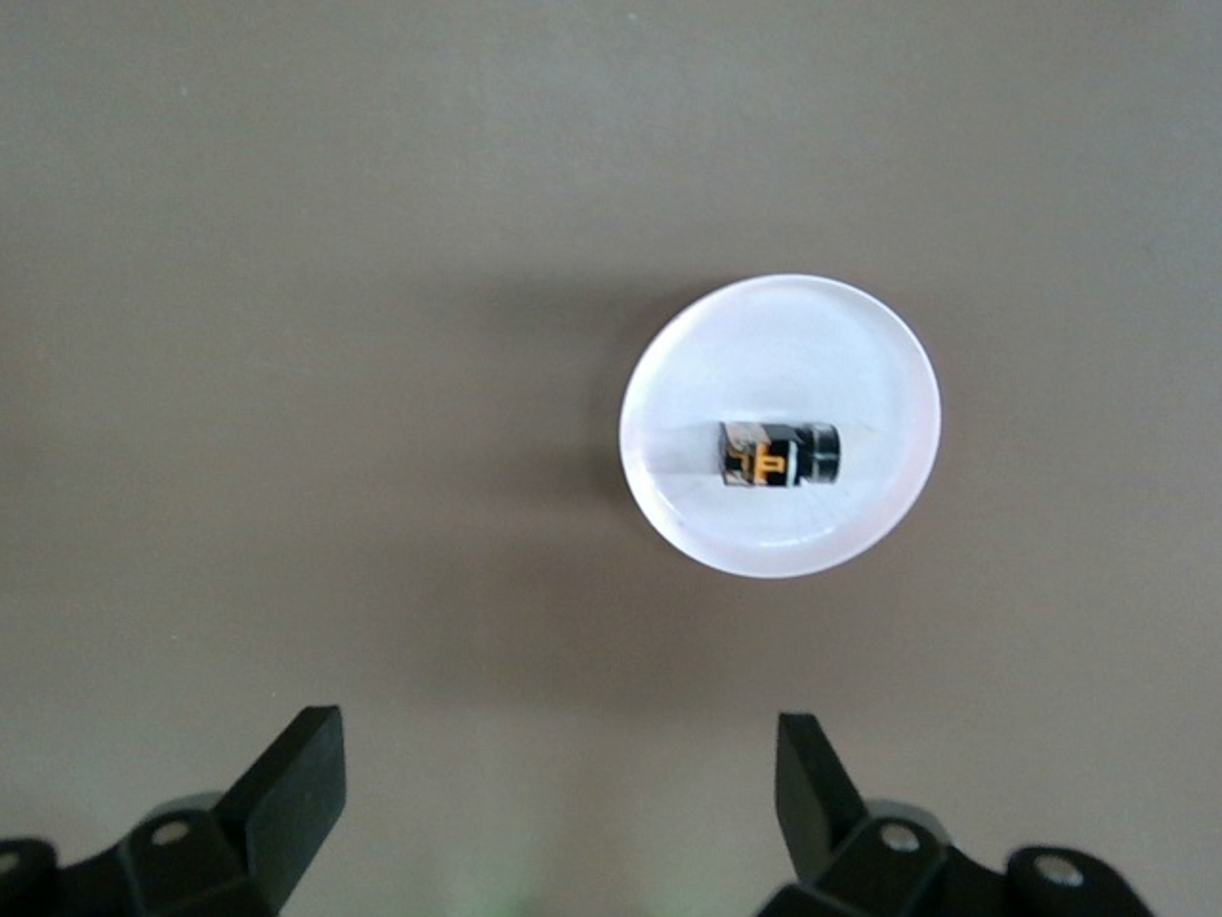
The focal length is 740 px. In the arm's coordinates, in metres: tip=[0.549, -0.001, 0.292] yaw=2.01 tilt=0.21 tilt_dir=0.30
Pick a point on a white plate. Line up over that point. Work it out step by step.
White plate: pixel (841, 342)
Where the gripper would land: (606, 401)
Gap right in the picture ≈ 0.136 m
Gap up in the picture ≈ 0.036 m
Picture right, in the arm's axes = (cos(yaw), sin(yaw)) = (cos(2.01), sin(2.01)) = (-0.425, 0.905)
Picture up, in the arm's axes = (-sin(yaw), cos(yaw)) = (-0.905, -0.425)
Move = gap right × picture right + gap up × picture up = 0.136 × (-0.425, 0.905) + 0.036 × (-0.905, -0.425) = (-0.090, 0.108) m
New position = tip + move = (0.549, -0.001) + (-0.090, 0.108) = (0.459, 0.107) m
Length of the move = √((-0.090)² + 0.108²) = 0.141 m
Lined up to begin with (within 0.02 m)? 0.141 ≥ 0.02, so no
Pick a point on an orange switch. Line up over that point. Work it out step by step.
Orange switch: pixel (779, 455)
Where the gripper would land: (606, 401)
Gap right in the picture ≈ 0.099 m
Gap up in the picture ≈ -0.022 m
Picture right, in the arm's axes = (cos(yaw), sin(yaw)) = (cos(2.01), sin(2.01)) = (-0.425, 0.905)
Picture up, in the arm's axes = (-sin(yaw), cos(yaw)) = (-0.905, -0.425)
Move = gap right × picture right + gap up × picture up = 0.099 × (-0.425, 0.905) + (-0.022) × (-0.905, -0.425) = (-0.022, 0.099) m
New position = tip + move = (0.549, -0.001) + (-0.022, 0.099) = (0.527, 0.098) m
Length of the move = √((-0.022)² + 0.099²) = 0.101 m
Lined up to begin with (within 0.02 m)? 0.101 ≥ 0.02, so no
